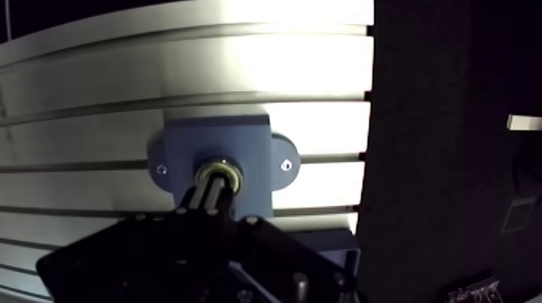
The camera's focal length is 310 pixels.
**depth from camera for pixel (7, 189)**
Approximately 24.5 cm

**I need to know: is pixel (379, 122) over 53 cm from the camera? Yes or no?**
Yes

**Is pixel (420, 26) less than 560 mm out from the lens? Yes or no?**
No

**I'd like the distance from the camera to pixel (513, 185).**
Approximately 139.3 cm

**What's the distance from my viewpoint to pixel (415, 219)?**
Approximately 144.1 cm

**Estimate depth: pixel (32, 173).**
Approximately 23.8 cm

